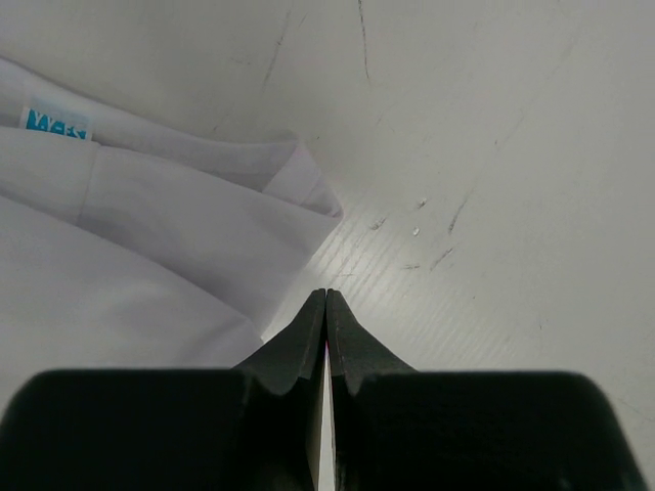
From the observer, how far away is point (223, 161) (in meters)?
0.167

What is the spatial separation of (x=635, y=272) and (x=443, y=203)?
12.5 cm

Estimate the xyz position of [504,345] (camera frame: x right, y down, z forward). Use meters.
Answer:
(0.096, 0.051, 0.220)

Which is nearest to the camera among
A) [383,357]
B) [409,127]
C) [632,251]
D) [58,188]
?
[383,357]

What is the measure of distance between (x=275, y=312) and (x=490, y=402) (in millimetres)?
165

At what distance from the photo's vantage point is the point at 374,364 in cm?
8.0

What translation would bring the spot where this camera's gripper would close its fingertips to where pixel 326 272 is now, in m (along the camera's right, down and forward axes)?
(0.000, -0.007, 0.042)

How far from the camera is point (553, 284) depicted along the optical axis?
0.701 ft

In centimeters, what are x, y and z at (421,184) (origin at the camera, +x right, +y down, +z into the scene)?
(4.2, -3.1, 18.6)

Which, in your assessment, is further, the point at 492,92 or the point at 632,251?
the point at 632,251

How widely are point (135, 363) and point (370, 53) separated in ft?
0.543

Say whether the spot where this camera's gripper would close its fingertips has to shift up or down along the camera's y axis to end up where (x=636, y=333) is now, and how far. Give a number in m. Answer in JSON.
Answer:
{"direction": "down", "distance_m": 0.031}

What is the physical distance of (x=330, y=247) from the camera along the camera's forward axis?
0.187m

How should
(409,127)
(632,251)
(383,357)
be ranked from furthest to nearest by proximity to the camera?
1. (632,251)
2. (409,127)
3. (383,357)

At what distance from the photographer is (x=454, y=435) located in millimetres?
30

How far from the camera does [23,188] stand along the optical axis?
5.91 inches

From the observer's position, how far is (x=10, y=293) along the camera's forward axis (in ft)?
0.507

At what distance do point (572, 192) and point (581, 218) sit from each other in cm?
1.6

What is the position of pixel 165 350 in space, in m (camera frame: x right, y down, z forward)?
(-0.071, 0.042, 0.171)

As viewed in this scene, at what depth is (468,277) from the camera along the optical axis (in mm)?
204

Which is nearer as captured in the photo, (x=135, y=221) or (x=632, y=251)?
(x=135, y=221)

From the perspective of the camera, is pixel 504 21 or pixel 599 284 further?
pixel 599 284

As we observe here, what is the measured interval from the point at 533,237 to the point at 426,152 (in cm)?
7.4

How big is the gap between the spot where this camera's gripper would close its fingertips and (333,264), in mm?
43

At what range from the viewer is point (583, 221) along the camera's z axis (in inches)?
8.13

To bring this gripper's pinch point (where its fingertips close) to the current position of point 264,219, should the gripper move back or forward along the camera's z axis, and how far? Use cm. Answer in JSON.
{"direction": "forward", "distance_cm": 2.4}

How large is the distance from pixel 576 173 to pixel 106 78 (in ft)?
0.711
